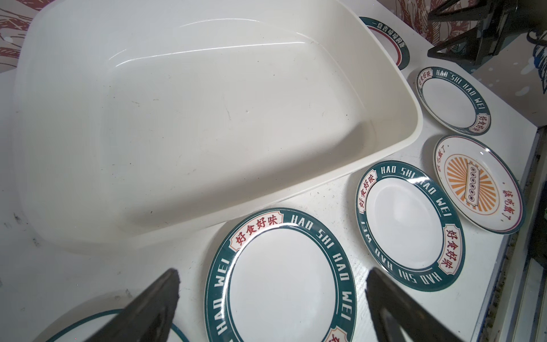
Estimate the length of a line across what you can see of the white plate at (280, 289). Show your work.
Actual size ~ 17.7 cm
Edges: (208, 275), (352, 275)
Size in the image = 352 - 208 = 144 px
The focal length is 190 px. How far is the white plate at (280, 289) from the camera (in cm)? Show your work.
Distance = focal length * actual size / size in the image = 190 * 17.7 / 144 = 23.4 cm
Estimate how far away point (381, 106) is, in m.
0.333
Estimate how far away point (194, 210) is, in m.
0.253
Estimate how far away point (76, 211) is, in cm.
18.9
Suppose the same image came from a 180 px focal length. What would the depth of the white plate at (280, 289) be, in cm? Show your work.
Distance = focal length * actual size / size in the image = 180 * 17.7 / 144 = 22.1 cm
